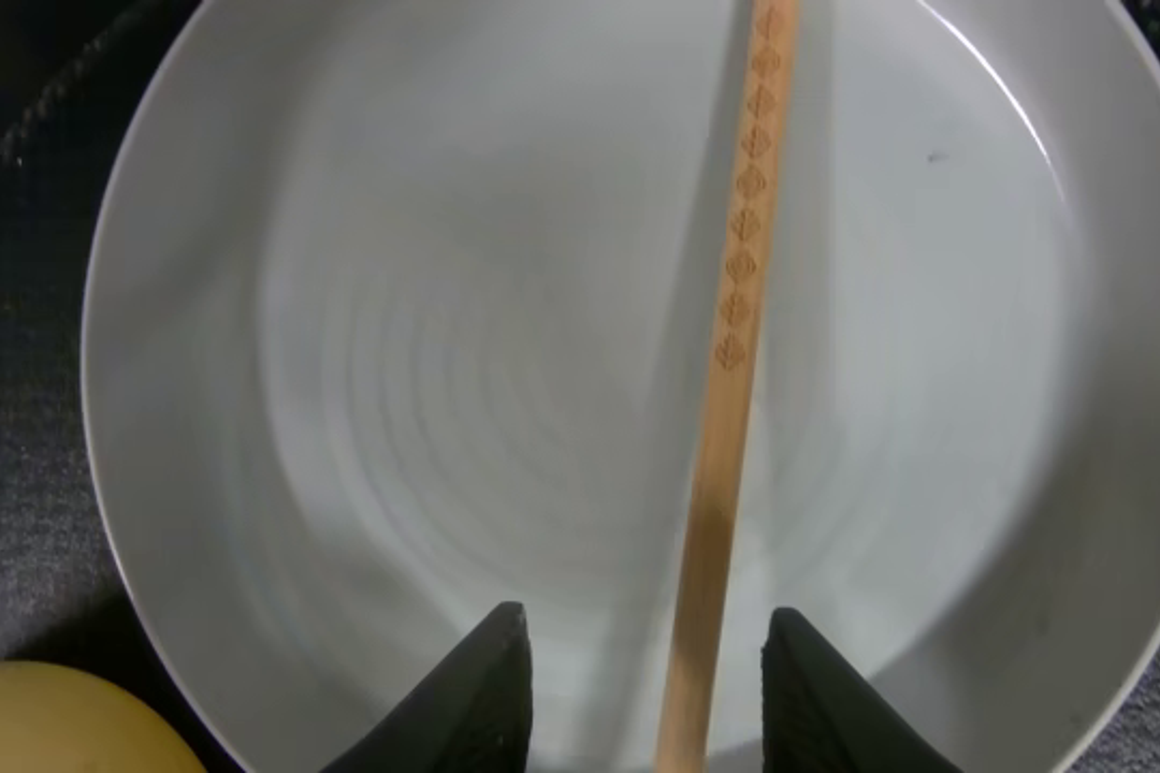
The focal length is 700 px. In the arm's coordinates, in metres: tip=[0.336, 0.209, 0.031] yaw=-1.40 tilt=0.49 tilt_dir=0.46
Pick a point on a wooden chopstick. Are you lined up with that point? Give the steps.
Wooden chopstick: pixel (722, 458)
Where the gripper would land: (663, 577)
Offset right in the image ≈ 0.011 m
Offset up in the image ≈ 0.023 m
Image right, in the arm's axes = (cos(yaw), sin(yaw)) = (cos(-1.40), sin(-1.40)) = (0.170, -0.985)
Image up, in the arm's axes = (-sin(yaw), cos(yaw)) = (0.985, 0.170)
Move = offset right × image right + offset up × image up = 0.011 × (0.170, -0.985) + 0.023 × (0.985, 0.170) = (0.025, -0.007) m
New position = tip + move = (0.336, 0.209) + (0.025, -0.007) = (0.361, 0.202) m
Distance to move = √(0.025² + (-0.007)²) = 0.026 m
Lined up (within 0.02 m)? 0.026 ≥ 0.02, so no
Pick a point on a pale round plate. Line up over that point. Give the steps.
Pale round plate: pixel (409, 256)
Where the gripper would land: (663, 577)
Offset right in the image ≈ -0.051 m
Offset up in the image ≈ 0.063 m
Image right, in the arm's axes = (cos(yaw), sin(yaw)) = (cos(-1.40), sin(-1.40)) = (0.170, -0.985)
Image up, in the arm's axes = (-sin(yaw), cos(yaw)) = (0.985, 0.170)
Move = offset right × image right + offset up × image up = -0.051 × (0.170, -0.985) + 0.063 × (0.985, 0.170) = (0.053, 0.061) m
New position = tip + move = (0.336, 0.209) + (0.053, 0.061) = (0.389, 0.270) m
Distance to move = √(0.053² + 0.061²) = 0.081 m
Lined up already (within 0.02 m)? 0.081 ≥ 0.02, so no
